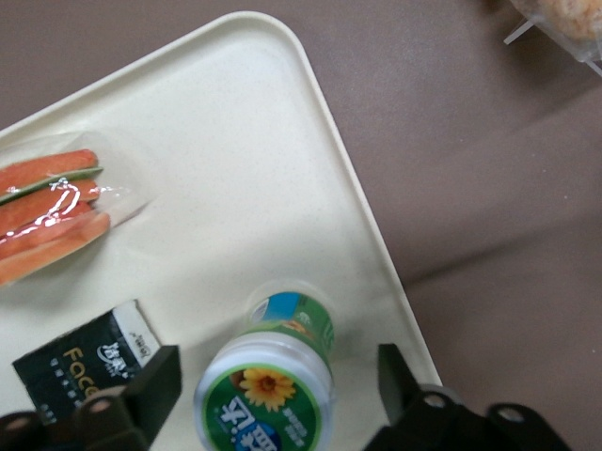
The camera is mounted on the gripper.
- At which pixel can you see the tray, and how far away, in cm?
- [235, 141], 21 centimeters
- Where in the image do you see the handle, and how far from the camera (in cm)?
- not in view
